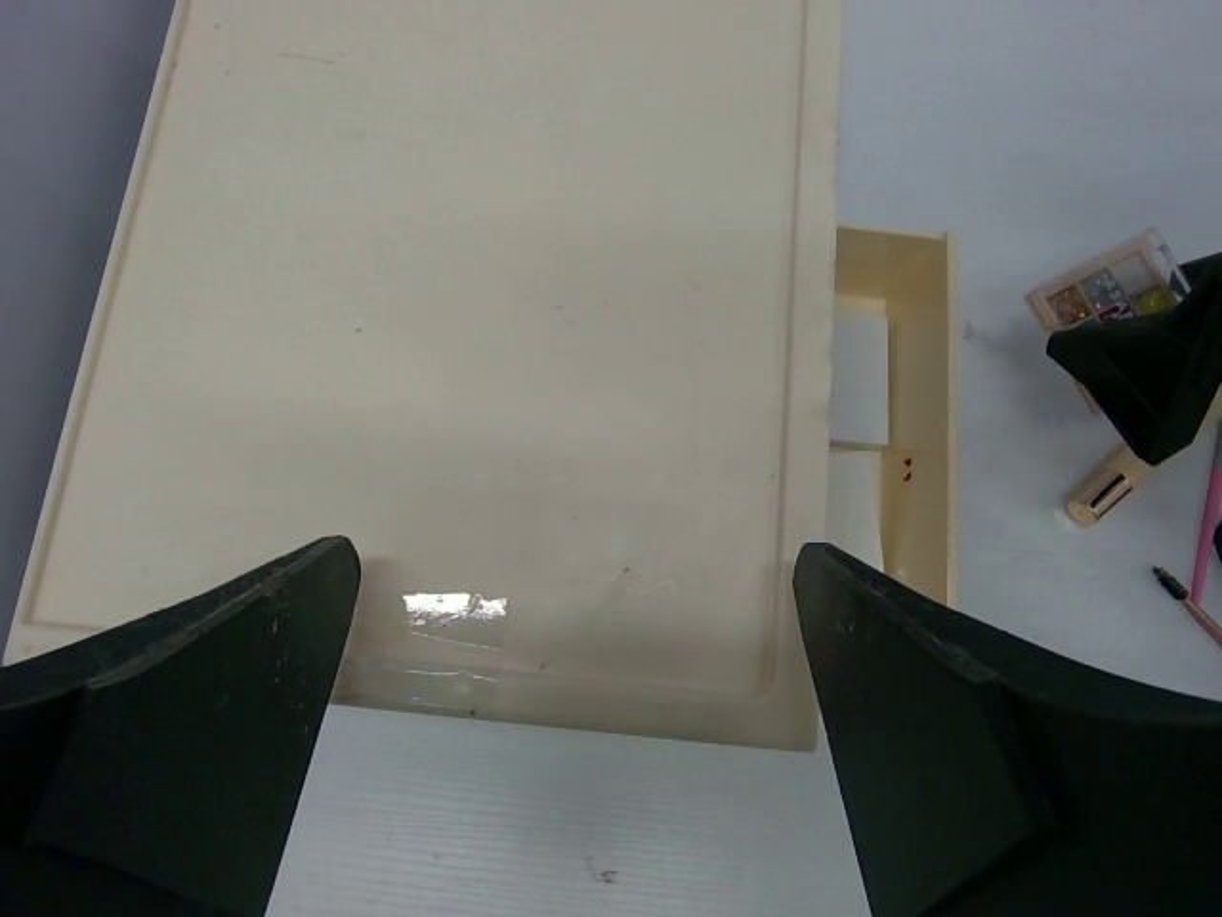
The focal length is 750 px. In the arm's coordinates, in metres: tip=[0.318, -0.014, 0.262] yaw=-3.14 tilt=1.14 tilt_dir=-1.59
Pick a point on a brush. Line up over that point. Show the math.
Brush: at (1177, 591)
Where the gripper would land: (575, 563)
Offset right in the image: about 0.328 m
Offset up in the image: about 0.017 m (measured parallel to the ground, though from here the point appears below the landing spot)
Image right, in the arm's axes = (cos(yaw), sin(yaw)) = (cos(-3.14), sin(-3.14)) = (-1.000, -0.002)
Image up, in the arm's axes = (-sin(yaw), cos(yaw)) = (0.002, -1.000)
Move = offset right * image right + offset up * image up = 0.328 * (-1.000, -0.002) + 0.017 * (0.002, -1.000) = (-0.328, -0.018) m
Target = tip + move = (0.318, -0.014) + (-0.328, -0.018) = (-0.010, -0.032) m
Distance to move = sqrt((-0.328)^2 + (-0.018)^2) = 0.328 m
Lined up to begin with (within 0.02 m)? 0.328 >= 0.02, so no
